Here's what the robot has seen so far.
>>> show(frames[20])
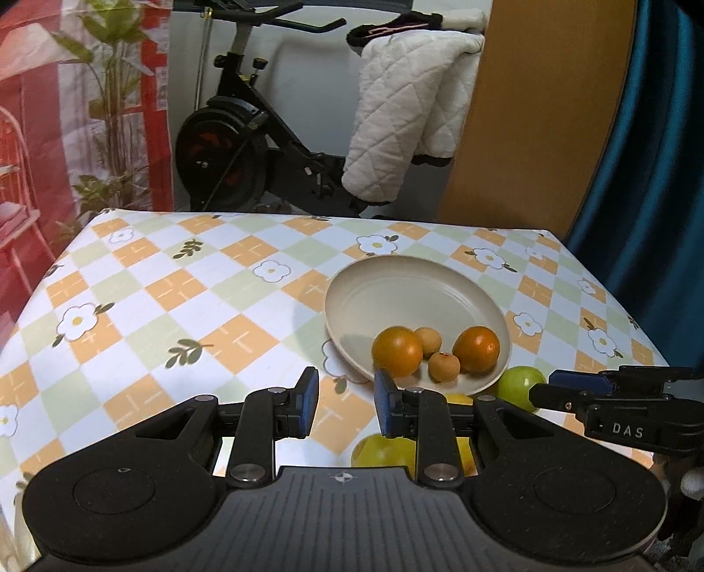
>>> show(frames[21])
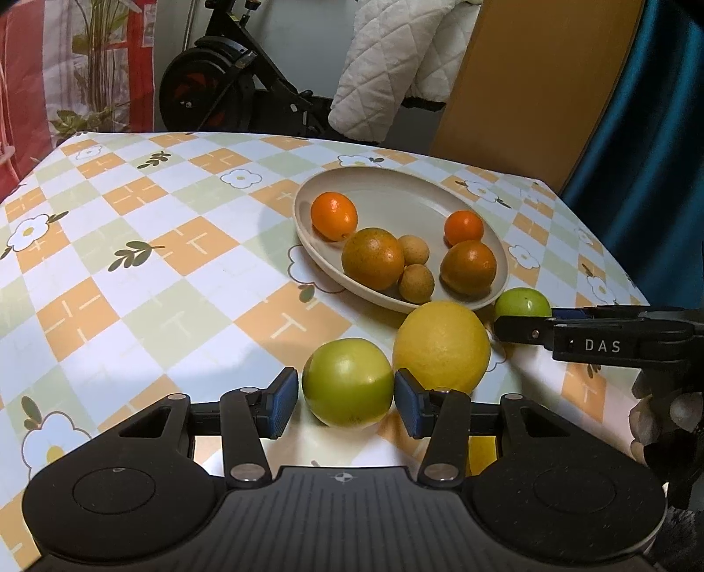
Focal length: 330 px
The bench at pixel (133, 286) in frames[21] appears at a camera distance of 8in.
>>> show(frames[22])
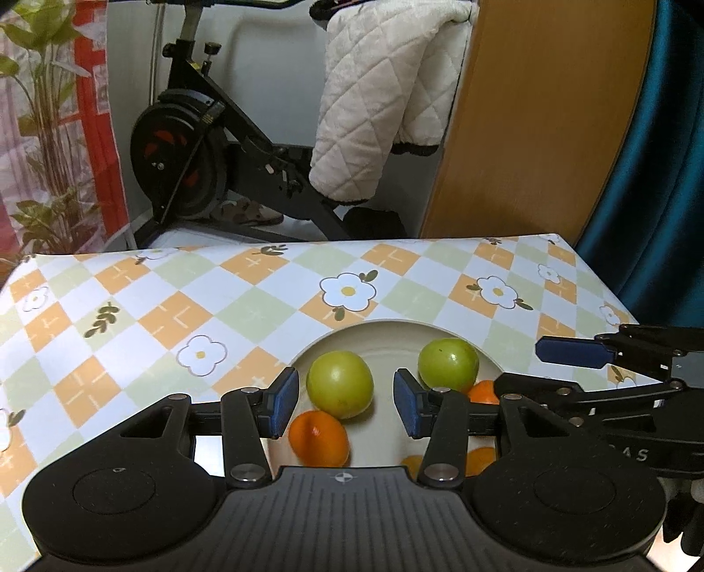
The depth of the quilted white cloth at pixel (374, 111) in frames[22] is 23in.
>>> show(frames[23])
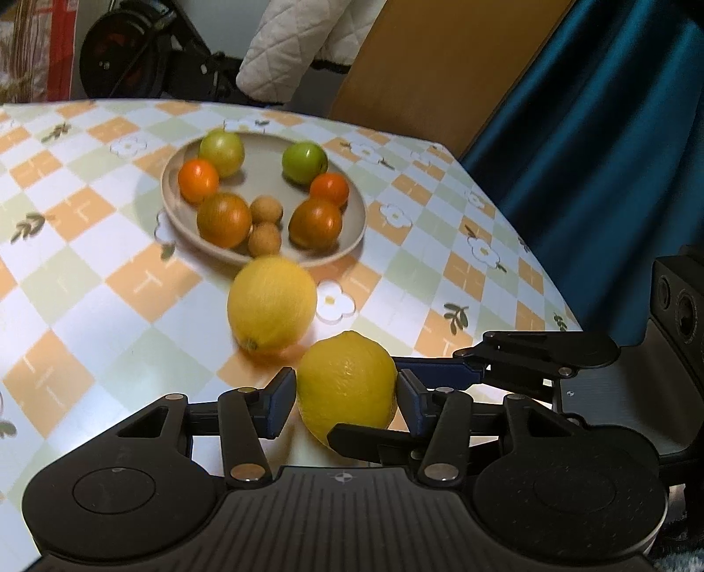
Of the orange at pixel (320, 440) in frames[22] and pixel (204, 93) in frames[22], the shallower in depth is the orange at pixel (320, 440) in frames[22].
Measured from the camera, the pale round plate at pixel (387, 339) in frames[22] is 11in away.
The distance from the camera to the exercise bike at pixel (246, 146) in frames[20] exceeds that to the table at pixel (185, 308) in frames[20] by 30in.
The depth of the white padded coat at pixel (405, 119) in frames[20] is 28in.
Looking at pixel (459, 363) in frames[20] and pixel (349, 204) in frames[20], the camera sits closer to pixel (459, 363) in frames[20].
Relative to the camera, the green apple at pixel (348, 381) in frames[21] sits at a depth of 6in.
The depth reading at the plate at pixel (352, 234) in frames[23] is 12in.
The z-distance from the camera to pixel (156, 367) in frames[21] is 7in.
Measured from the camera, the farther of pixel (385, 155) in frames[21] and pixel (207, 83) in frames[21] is pixel (207, 83) in frames[21].
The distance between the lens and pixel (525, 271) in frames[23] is 18in.
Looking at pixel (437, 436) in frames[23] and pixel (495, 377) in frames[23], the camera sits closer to pixel (437, 436) in frames[23].
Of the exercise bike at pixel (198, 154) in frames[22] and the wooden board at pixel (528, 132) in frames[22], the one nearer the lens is the wooden board.
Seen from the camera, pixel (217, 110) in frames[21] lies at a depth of 40in.
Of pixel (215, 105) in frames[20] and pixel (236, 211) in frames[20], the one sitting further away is pixel (236, 211) in frames[20].
